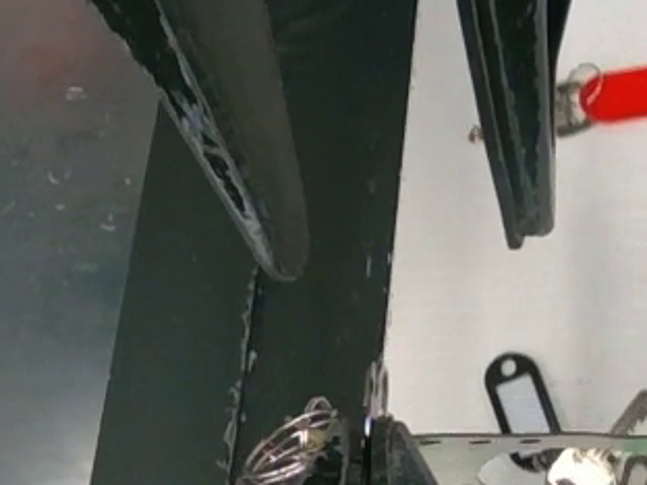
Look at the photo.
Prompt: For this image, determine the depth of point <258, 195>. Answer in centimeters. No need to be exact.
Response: 15 cm

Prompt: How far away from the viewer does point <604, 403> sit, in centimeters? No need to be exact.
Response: 33 cm

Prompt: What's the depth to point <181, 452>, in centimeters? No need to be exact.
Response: 38 cm

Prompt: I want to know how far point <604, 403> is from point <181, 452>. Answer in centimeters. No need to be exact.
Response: 18 cm

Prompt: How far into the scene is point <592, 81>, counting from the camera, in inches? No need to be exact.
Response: 15 in

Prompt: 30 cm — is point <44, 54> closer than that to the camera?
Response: no

